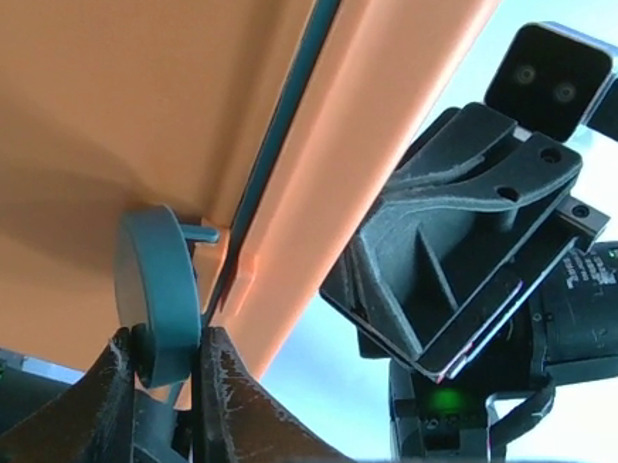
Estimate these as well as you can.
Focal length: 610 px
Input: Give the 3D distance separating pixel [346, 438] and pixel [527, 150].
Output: 62.4 cm
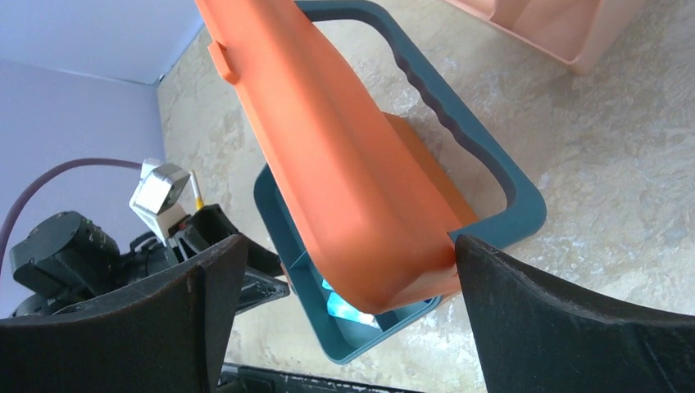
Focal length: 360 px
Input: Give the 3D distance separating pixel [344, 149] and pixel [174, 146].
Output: 88.2 cm
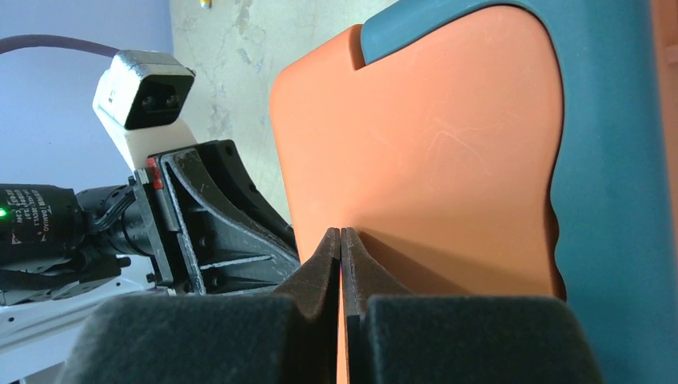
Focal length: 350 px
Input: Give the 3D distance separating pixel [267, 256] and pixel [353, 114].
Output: 12.8 cm
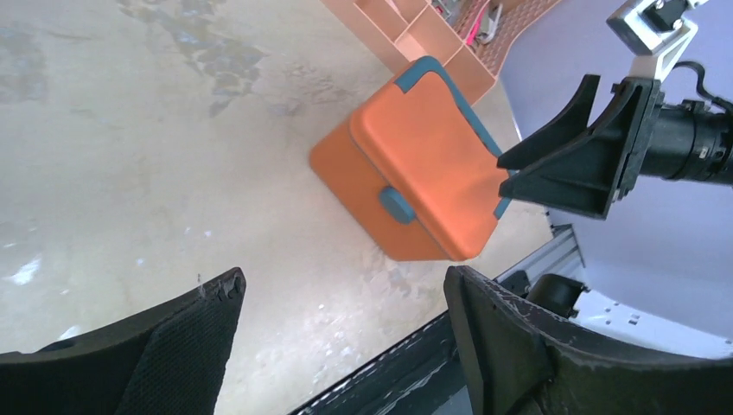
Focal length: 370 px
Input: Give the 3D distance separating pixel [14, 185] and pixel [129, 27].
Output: 20.3 cm
